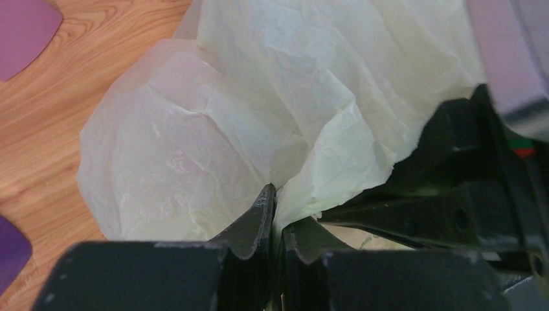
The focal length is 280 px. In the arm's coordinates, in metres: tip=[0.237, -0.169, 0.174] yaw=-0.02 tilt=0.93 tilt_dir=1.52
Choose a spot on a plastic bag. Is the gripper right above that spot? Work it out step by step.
Plastic bag: pixel (237, 78)
Where the gripper would land: (270, 179)
Gap right in the image: about -0.026 m
Gap up in the image: about 0.074 m
Image right, in the arm's axes = (cos(yaw), sin(yaw)) = (cos(-0.02), sin(-0.02)) = (1.000, -0.020)
Image up, in the arm's axes = (-sin(yaw), cos(yaw)) = (0.020, 1.000)
Move = gap right * image right + gap up * image up = -0.026 * (1.000, -0.020) + 0.074 * (0.020, 1.000) = (-0.025, 0.075) m
New position = tip + move = (0.237, -0.169) + (-0.025, 0.075) = (0.212, -0.094) m
Length of the move = sqrt((-0.025)^2 + 0.075^2) = 0.079 m
Lined up (within 0.02 m)? 0.079 >= 0.02, so no
